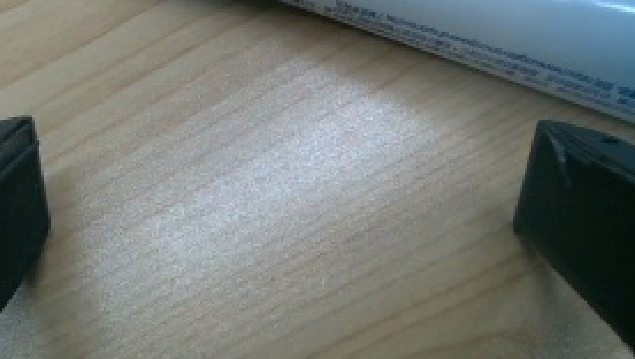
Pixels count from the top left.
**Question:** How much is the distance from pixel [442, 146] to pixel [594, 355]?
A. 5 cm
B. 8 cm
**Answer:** A.

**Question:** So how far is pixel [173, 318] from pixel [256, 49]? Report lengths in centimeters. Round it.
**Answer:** 6 cm.

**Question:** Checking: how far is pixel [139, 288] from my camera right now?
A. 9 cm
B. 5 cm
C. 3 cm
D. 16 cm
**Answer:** A.

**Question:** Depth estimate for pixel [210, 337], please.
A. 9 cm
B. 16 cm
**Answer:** A.

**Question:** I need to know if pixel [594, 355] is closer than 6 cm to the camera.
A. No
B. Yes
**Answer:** A.

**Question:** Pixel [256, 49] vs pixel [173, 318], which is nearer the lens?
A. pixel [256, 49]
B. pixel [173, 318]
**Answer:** B.

